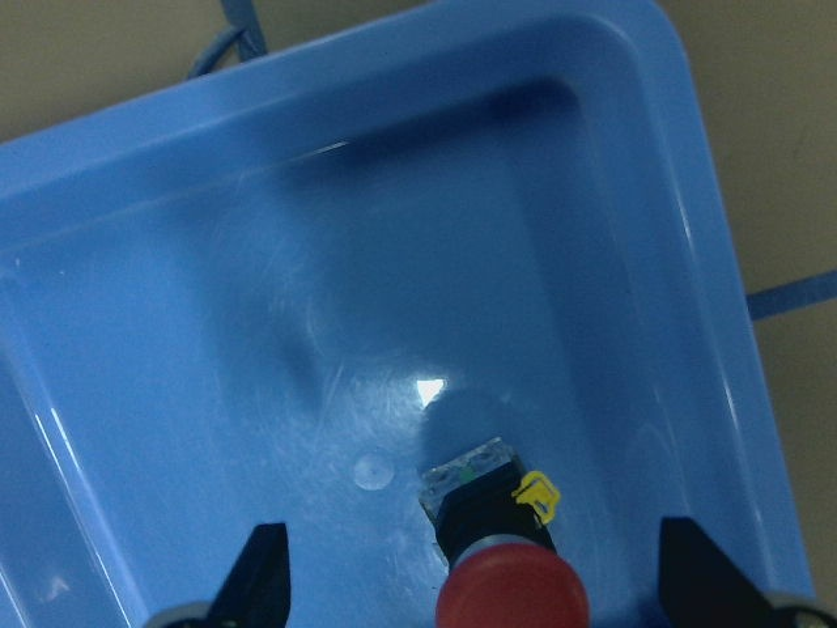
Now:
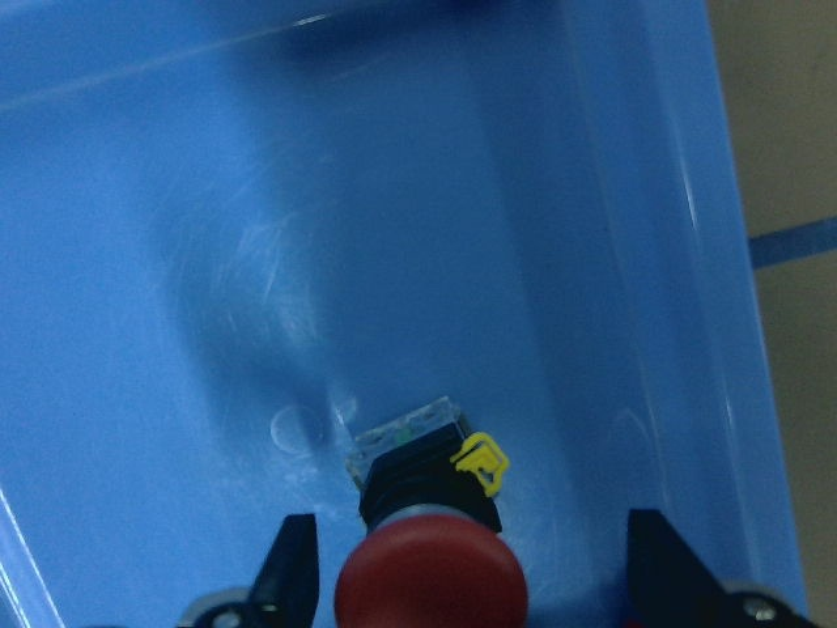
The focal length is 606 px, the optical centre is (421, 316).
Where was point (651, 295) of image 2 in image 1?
[670, 347]
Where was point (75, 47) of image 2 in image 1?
[191, 168]
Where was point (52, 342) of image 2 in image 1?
[167, 404]
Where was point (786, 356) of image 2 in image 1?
[787, 392]
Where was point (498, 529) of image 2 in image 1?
[555, 551]
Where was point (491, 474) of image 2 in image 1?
[545, 505]
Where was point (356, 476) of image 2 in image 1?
[428, 510]
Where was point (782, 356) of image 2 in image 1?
[784, 392]
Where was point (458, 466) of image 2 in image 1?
[518, 500]
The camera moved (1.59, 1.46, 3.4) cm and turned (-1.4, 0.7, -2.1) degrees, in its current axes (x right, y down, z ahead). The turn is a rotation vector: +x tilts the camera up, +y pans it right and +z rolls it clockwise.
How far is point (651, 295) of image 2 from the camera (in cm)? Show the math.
Same point in image 1: (670, 347)
Lens distortion: small
Corrected for the turn = (670, 347) rotated by (1.4, -0.7, 2.1) degrees = (660, 341)
Shift in y = 341 − 295 = 46 px
Pixels from centre = 341 − 316 = 25 px
Depth = (focal length × move down − pixels from centre × move ahead) ÷ shift = (606 × 1.46 − 25 × 3.4) ÷ 46 = (884.76 − 85) ÷ 46 = 799.76 ÷ 46 = 17.4 cm
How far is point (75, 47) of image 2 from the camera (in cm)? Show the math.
Same point in image 1: (191, 168)
Lens distortion: small
Corrected for the turn = (191, 168) rotated by (1.4, -0.7, 2.1) degrees = (187, 143)
Shift in x = 187 − 75 = 112 px
Pixels from centre = 187 − 421 = -234 px
Depth = (focal length × move right − pixels from centre × move ahead) ÷ shift = (606 × 1.59 − (-234) × 3.4) ÷ 112 = (963.54 − (-795.6)) ÷ 112 = 1759.14 ÷ 112 = 15.7 cm
